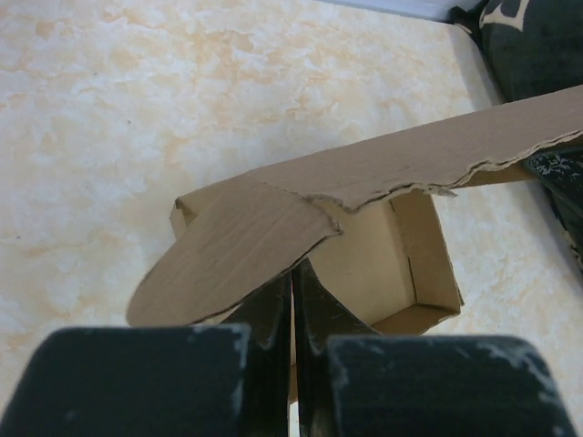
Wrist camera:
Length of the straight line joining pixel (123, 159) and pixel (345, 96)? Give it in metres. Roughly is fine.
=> Around 0.29 m
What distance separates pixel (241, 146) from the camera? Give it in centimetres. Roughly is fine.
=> Around 40 cm
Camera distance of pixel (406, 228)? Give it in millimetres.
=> Around 408 mm
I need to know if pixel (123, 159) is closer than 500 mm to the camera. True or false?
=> True
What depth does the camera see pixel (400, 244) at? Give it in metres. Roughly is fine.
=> Around 0.42 m
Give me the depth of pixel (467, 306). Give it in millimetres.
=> Around 471 mm
